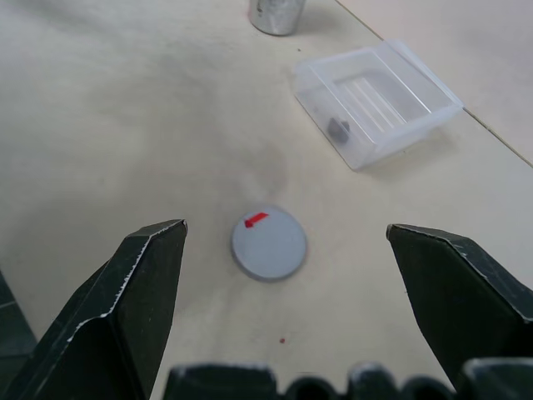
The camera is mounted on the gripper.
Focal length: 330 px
* **range to the round grey lid seen at x=269, y=246:** 20.7 centimetres
* **the round grey lid seen at x=269, y=246 width across:** 4.8 centimetres
